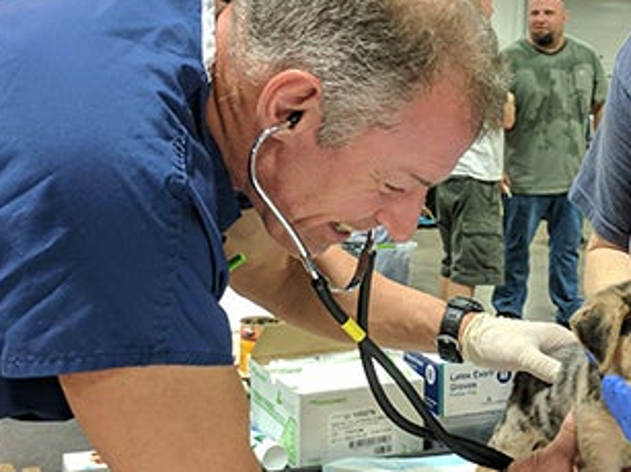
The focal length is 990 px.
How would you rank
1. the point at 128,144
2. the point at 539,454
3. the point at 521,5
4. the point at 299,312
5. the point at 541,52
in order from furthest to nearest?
1. the point at 521,5
2. the point at 541,52
3. the point at 299,312
4. the point at 539,454
5. the point at 128,144

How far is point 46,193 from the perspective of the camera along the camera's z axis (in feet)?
2.80

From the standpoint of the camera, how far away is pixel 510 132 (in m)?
5.42

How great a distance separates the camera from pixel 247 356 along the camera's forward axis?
2.11 meters

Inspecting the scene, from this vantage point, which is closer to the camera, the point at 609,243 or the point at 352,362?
the point at 609,243

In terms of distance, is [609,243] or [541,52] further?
[541,52]

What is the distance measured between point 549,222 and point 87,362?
16.3 feet

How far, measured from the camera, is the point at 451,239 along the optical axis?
5.30 metres

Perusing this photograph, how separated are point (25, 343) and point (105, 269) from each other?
0.09 metres

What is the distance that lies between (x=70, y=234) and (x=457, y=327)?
949 mm

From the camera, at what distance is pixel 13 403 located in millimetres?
1114

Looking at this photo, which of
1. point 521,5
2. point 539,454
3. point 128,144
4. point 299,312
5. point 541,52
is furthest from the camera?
point 521,5

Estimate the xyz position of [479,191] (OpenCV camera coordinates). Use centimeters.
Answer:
(85, -23, 510)

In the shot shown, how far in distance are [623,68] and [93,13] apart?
76 centimetres

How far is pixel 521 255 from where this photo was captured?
18.3 feet

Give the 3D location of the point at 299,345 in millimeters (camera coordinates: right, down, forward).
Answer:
(-27, 209, 1940)

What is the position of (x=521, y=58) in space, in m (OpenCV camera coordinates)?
(1.14, -0.99, 5.39)

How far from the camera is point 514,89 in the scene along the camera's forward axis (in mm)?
5394

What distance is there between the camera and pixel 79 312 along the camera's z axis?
33.9 inches

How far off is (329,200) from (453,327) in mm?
678

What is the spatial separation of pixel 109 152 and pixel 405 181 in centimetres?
32

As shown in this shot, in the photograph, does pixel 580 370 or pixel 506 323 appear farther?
pixel 506 323

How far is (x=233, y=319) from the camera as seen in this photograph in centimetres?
251
